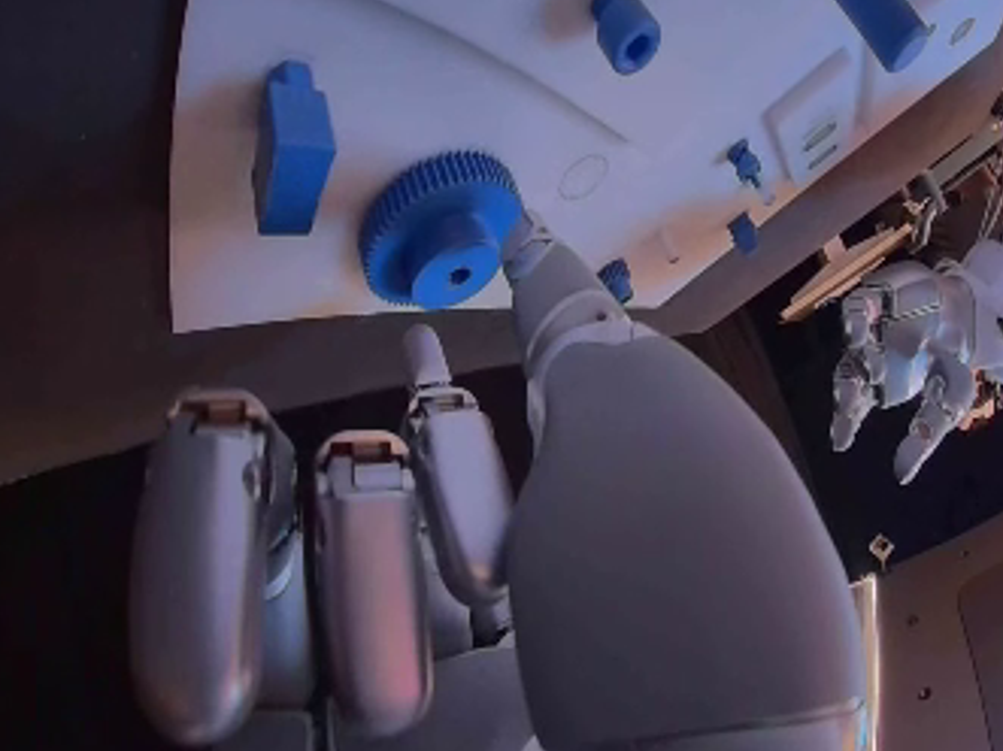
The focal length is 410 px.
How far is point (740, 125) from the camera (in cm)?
17.0
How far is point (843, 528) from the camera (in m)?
1.927
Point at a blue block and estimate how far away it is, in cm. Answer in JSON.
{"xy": [292, 143], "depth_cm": 6.2}
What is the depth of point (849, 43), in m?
0.132
